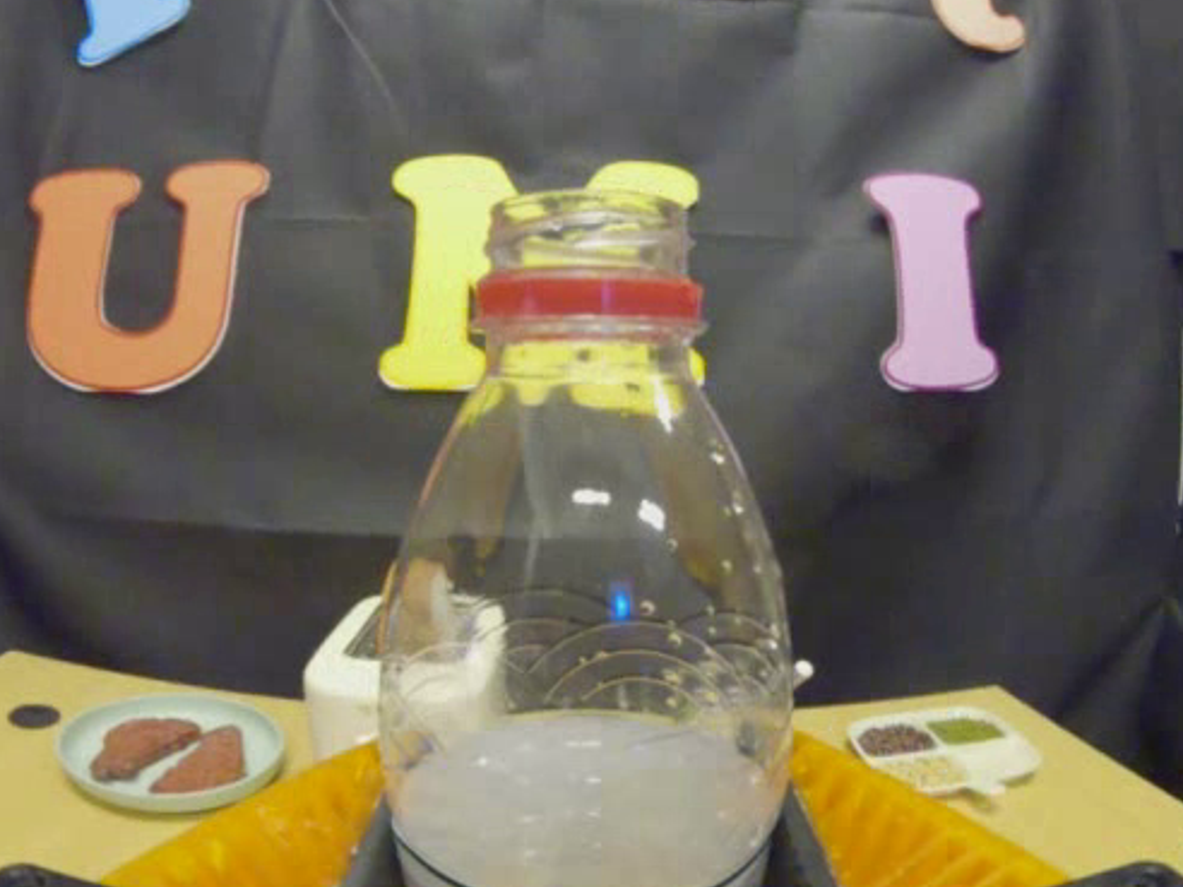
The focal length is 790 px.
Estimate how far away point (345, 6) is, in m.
0.82
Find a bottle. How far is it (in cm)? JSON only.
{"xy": [590, 683], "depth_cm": 8.8}
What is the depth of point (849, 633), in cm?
85.7
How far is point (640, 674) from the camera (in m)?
0.09
